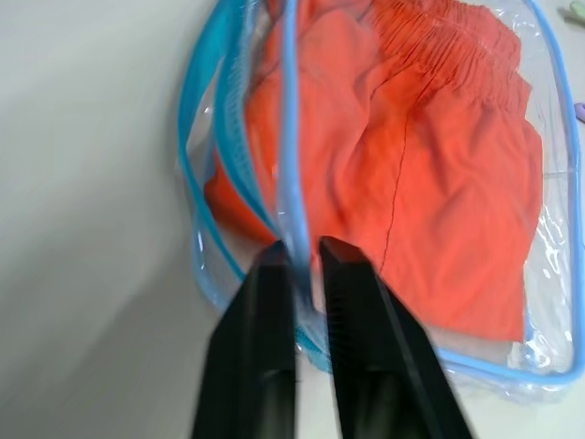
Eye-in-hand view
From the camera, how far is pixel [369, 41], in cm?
18.7 cm.

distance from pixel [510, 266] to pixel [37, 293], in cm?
19.3 cm.

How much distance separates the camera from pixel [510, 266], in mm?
170 mm.

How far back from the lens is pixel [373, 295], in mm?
72 mm.

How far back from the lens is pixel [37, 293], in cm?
12.6 cm.

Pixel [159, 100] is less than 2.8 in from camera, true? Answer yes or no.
No.

